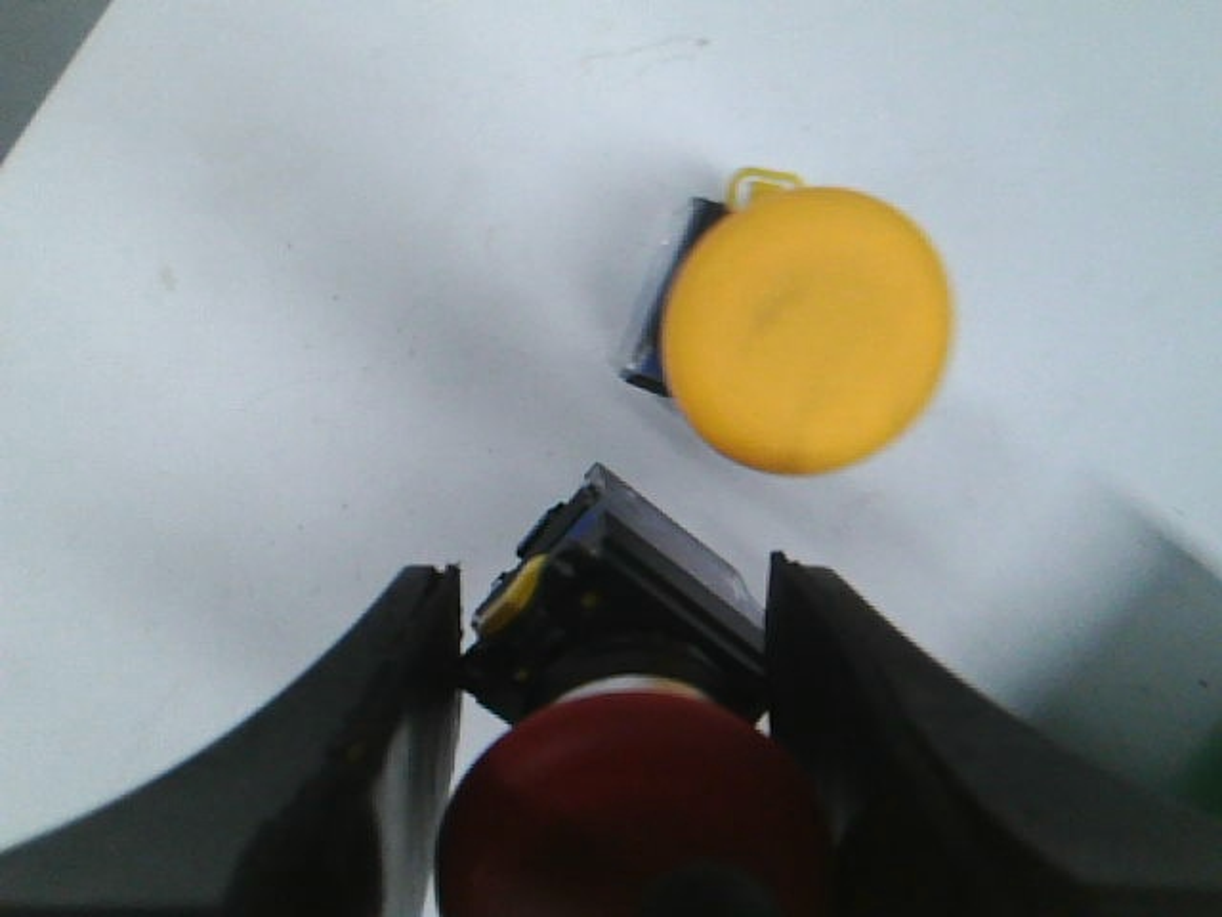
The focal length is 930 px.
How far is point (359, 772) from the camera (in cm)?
8.0
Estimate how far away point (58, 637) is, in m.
0.19
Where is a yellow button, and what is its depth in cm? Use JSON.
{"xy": [808, 306], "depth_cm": 11.5}
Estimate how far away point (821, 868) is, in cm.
9.5
